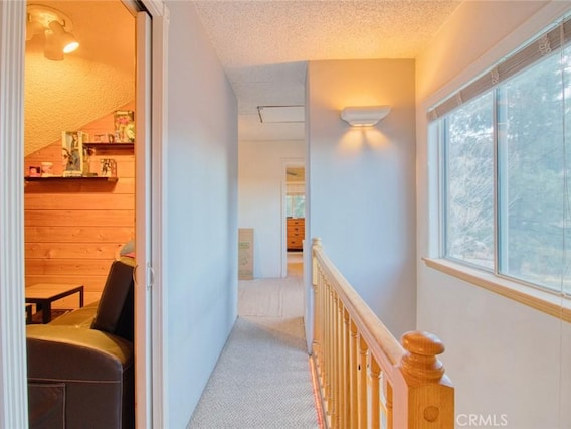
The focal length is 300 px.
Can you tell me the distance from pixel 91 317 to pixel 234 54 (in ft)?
7.34

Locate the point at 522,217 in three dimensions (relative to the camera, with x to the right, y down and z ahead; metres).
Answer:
(1.27, 0.01, 1.65)

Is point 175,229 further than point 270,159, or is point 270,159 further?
point 270,159

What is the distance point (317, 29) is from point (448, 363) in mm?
2487

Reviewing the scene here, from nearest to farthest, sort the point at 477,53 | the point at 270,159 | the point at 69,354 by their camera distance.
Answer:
1. the point at 69,354
2. the point at 477,53
3. the point at 270,159

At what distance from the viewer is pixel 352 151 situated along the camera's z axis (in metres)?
2.63

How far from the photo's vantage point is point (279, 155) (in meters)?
5.38

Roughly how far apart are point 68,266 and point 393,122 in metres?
3.24

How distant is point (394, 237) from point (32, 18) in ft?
9.54

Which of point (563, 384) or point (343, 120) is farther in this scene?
point (343, 120)

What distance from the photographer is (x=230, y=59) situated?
2488 millimetres

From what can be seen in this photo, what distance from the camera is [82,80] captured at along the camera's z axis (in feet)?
7.23

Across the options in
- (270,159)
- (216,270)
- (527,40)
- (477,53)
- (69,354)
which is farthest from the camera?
(270,159)

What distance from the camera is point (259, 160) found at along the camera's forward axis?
5371 millimetres

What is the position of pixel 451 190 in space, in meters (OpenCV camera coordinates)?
(1.29, -0.18, 2.37)

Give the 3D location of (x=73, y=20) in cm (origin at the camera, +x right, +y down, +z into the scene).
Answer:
(-123, -113, 168)

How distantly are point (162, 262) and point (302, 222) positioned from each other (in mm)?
8199

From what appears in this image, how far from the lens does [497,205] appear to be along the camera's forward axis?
1.80 meters

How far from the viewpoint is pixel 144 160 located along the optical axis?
4.20 ft

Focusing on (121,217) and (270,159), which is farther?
(270,159)

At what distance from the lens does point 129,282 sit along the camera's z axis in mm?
1443

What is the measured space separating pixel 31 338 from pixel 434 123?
9.27 ft

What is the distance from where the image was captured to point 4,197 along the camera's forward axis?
22.6 inches
